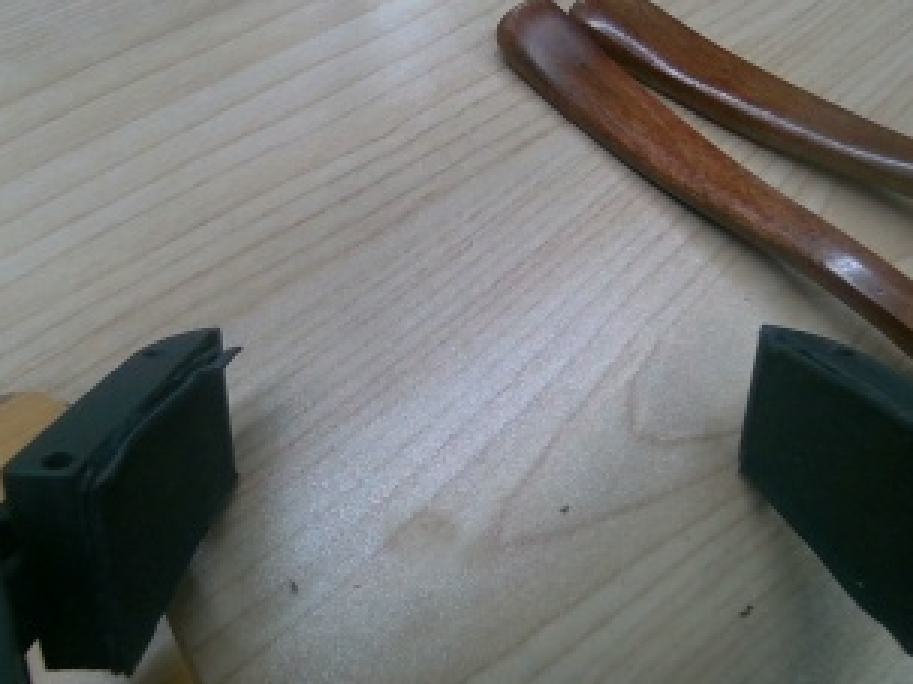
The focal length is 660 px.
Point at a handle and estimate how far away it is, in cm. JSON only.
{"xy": [661, 49], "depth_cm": 13.5}
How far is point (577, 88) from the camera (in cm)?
13.3
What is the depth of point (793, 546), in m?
0.097
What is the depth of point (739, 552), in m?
0.096
